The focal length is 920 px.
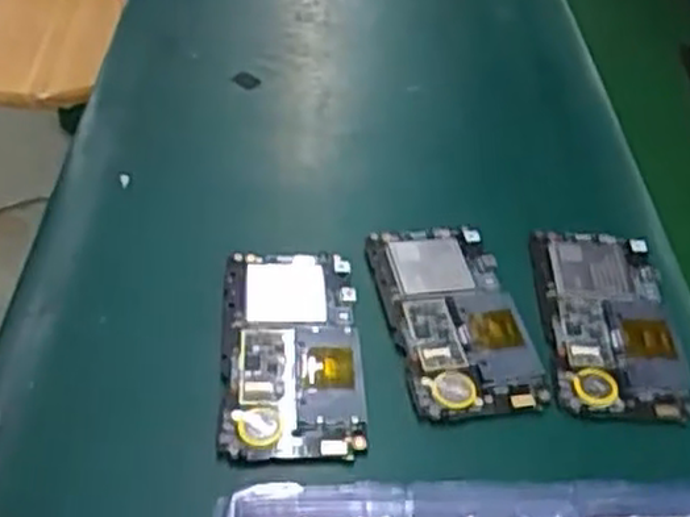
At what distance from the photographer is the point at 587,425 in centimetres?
44.5

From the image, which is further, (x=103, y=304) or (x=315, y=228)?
(x=315, y=228)

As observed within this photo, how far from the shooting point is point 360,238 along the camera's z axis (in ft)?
1.703

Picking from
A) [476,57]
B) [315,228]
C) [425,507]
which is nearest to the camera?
[425,507]

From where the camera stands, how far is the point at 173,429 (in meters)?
0.427

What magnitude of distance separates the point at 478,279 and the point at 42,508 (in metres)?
0.245

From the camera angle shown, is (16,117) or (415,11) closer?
(415,11)

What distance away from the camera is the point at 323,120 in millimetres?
611

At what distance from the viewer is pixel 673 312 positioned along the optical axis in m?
0.491

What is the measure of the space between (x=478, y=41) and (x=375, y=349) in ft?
1.162

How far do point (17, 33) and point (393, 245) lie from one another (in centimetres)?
80.6

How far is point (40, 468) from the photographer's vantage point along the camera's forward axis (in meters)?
0.412

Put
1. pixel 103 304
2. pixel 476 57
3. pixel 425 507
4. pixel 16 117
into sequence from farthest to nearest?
1. pixel 16 117
2. pixel 476 57
3. pixel 103 304
4. pixel 425 507

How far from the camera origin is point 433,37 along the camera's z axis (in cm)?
72.5

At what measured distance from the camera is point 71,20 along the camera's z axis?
1.151 m

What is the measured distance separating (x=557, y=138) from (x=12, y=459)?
376mm

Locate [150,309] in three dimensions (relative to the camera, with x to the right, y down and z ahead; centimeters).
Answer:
(-9.9, 2.5, 47.4)

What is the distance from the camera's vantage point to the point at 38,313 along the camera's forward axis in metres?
0.465

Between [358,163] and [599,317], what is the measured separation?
17.9 cm

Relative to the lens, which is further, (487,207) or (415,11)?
(415,11)

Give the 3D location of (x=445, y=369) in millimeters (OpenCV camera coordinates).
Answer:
(49, 53, 456)

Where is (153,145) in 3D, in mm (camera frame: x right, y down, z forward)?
(-121, -72, 576)

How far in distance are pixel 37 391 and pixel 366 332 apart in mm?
159
